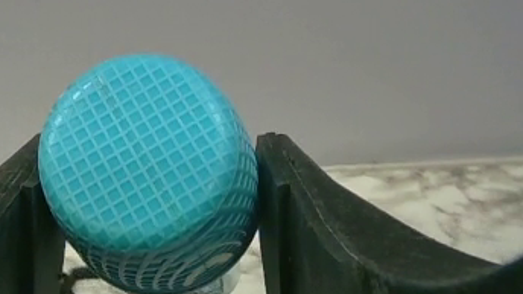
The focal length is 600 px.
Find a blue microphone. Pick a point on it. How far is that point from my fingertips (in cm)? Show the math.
Where the fingertips would meet: pixel (165, 149), depth ≈ 14.9 cm
Blue microphone: pixel (146, 159), depth ≈ 10.7 cm
Ahead = object depth - fingertip depth = 10.7 - 14.9 = -4.2 cm
Right of the fingertips ≈ -0.2 cm
Down from the fingertips ≈ -0.4 cm
Distance = sqrt(ahead^2 + right^2 + down^2) = sqrt((-4.2)^2 + (-0.2)^2 + (-0.4)^2) = 4.2 cm
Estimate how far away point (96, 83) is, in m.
0.113
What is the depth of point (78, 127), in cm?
11.1
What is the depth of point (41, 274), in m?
0.107
